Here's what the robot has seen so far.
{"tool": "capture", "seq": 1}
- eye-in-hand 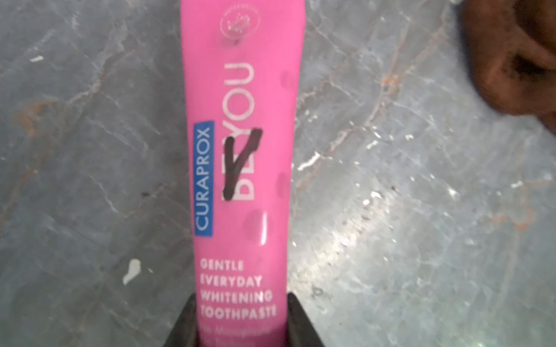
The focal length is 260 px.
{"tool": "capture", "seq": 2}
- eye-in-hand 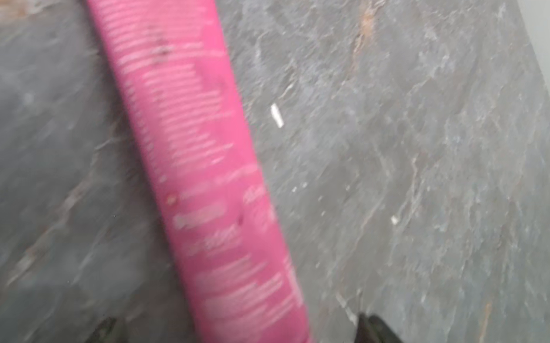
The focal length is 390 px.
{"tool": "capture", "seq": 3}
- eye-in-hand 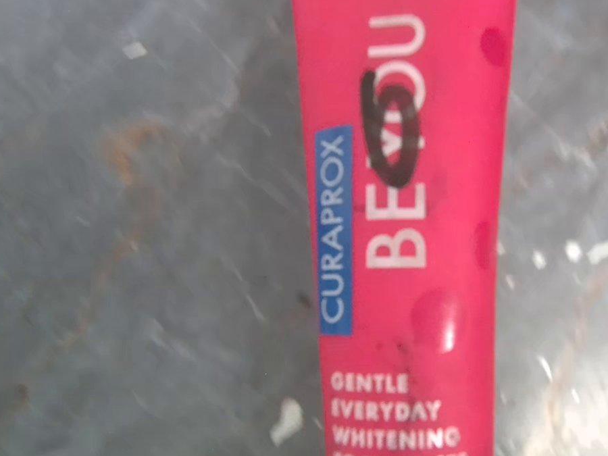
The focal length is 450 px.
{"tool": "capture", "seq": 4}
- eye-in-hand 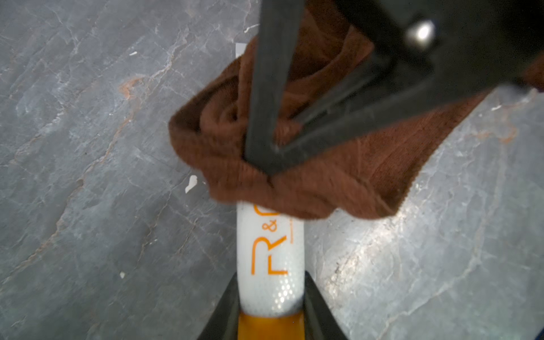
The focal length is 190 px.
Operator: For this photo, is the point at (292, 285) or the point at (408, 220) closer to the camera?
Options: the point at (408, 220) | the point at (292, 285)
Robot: the point at (292, 285)
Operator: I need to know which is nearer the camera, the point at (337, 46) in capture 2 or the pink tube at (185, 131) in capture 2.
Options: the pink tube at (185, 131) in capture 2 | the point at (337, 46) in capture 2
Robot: the pink tube at (185, 131) in capture 2
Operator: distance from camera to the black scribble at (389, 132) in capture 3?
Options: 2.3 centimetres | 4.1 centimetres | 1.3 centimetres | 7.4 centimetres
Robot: 7.4 centimetres
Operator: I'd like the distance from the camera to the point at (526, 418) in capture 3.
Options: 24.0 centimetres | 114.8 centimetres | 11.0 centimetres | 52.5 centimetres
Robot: 11.0 centimetres
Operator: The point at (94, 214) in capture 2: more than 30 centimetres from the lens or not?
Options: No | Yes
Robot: No
